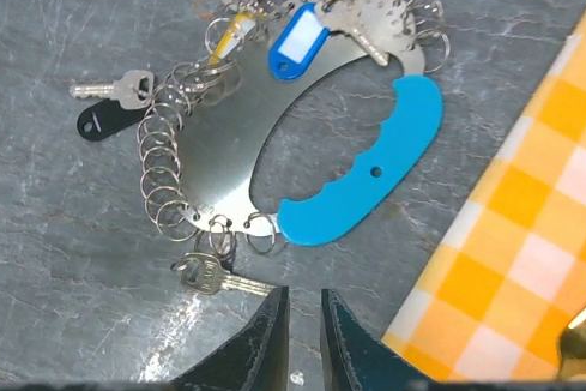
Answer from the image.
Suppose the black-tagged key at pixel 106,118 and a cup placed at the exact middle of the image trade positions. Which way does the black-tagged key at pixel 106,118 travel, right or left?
Right
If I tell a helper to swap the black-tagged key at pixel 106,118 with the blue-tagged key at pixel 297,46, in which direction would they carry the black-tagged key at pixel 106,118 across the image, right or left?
Right
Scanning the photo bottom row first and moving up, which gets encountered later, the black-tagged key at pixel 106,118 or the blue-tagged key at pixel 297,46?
The blue-tagged key
